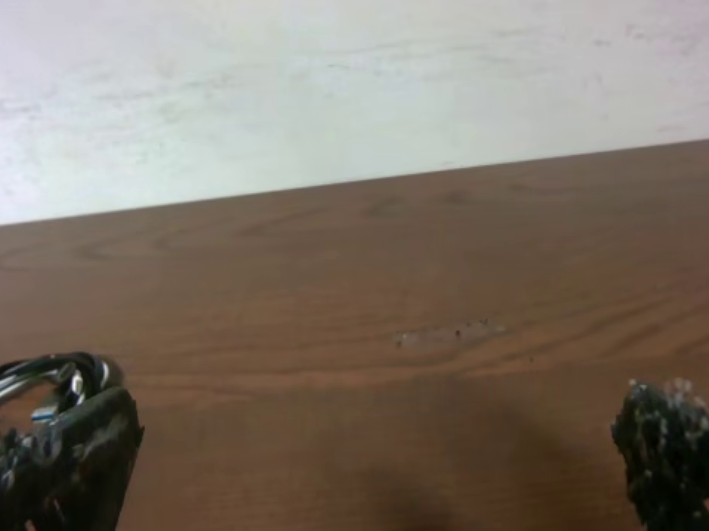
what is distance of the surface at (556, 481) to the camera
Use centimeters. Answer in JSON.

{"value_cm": 24.3}

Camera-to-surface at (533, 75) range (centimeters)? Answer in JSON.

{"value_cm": 54.3}

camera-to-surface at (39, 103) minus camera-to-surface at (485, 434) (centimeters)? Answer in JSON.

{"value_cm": 28.9}

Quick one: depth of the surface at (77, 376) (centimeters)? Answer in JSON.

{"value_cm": 34.0}

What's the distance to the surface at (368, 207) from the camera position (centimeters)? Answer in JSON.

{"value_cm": 53.9}

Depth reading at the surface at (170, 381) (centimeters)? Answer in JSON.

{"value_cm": 35.0}

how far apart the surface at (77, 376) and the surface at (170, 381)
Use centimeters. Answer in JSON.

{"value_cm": 6.2}

